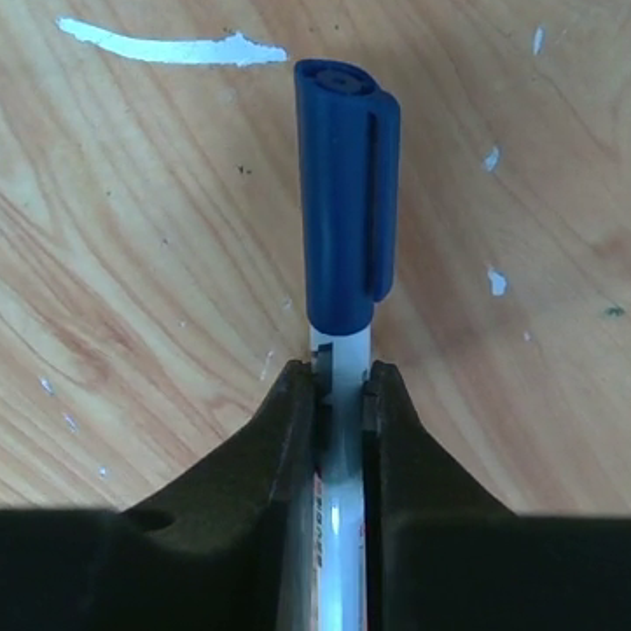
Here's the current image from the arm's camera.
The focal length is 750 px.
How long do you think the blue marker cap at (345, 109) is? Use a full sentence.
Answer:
The true length of the blue marker cap at (345, 109), not its pixel size, is 4.1 cm.
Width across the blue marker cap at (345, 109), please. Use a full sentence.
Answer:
The blue marker cap at (345, 109) has a width of 1.3 cm.
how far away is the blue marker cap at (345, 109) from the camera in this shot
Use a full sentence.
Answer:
The camera depth at the blue marker cap at (345, 109) is 9.7 cm.
